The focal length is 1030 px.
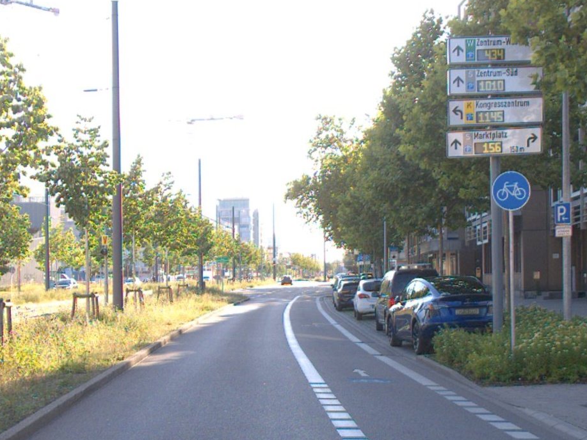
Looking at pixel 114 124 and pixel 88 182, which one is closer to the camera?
pixel 88 182

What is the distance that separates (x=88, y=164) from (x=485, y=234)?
127 ft

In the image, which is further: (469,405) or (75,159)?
(75,159)

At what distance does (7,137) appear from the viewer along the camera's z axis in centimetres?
1760

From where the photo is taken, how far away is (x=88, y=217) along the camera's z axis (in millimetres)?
26646

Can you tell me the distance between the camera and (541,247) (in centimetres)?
5421

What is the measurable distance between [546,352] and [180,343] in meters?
10.3

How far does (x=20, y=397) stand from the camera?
1174 centimetres

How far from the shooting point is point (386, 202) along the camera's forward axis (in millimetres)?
39507

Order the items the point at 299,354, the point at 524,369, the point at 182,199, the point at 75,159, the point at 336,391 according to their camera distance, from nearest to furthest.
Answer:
the point at 336,391
the point at 524,369
the point at 299,354
the point at 75,159
the point at 182,199

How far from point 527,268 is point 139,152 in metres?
24.4

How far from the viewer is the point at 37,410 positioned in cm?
1053

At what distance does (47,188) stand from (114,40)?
7.80 metres

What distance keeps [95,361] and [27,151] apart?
3.49 metres

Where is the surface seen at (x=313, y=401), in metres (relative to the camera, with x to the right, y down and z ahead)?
(0.25, 2.17, 12.84)

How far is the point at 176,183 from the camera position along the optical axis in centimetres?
4913

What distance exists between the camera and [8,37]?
1730 centimetres

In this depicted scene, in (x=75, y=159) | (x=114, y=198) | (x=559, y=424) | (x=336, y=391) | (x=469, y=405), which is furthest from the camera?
(x=114, y=198)

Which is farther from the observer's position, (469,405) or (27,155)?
(27,155)

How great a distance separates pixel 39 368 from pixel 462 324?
9.69 metres

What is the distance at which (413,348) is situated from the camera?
23.8m

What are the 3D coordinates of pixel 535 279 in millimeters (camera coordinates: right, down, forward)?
(12581, 2949, 54191)

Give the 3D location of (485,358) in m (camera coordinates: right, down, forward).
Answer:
(3.09, 2.13, 16.66)
